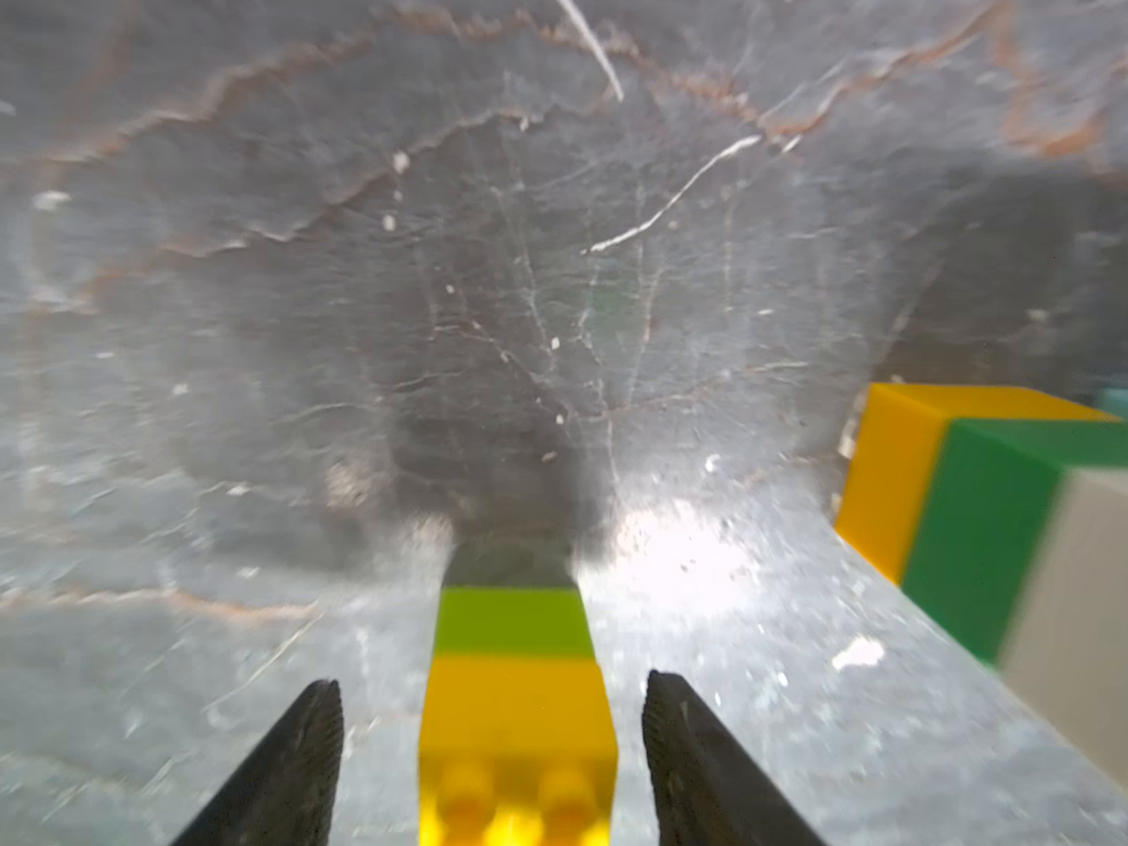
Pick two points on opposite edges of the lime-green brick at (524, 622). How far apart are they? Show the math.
Real size ~ 3.1 cm
Edges: (436, 620), (586, 624)
Apparent size = sqrt((586 - 436)**2 + (624 - 620)**2) = 150 px
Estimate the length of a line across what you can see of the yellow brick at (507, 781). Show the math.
Real size ~ 3.0 cm
Edges: (419, 781), (614, 781)
Apparent size = 614 - 419 = 195 px
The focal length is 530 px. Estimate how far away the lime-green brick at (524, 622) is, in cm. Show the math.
Depth = focal length * real size / apparent size = 530 * 3.1 / 150 = 11.0 cm
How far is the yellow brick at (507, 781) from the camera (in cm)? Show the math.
Depth = focal length * real size / apparent size = 530 * 3.0 / 195 = 8.2 cm
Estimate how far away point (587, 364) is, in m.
0.10
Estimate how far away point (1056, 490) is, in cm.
6.9
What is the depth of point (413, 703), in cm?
12.8
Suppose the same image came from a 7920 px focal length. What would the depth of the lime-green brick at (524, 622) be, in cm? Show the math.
Depth = focal length * real size / apparent size = 7920 * 3.1 / 150 = 163.7 cm
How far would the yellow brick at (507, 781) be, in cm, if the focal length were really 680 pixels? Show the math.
Depth = focal length * real size / apparent size = 680 * 3.0 / 195 = 10.5 cm
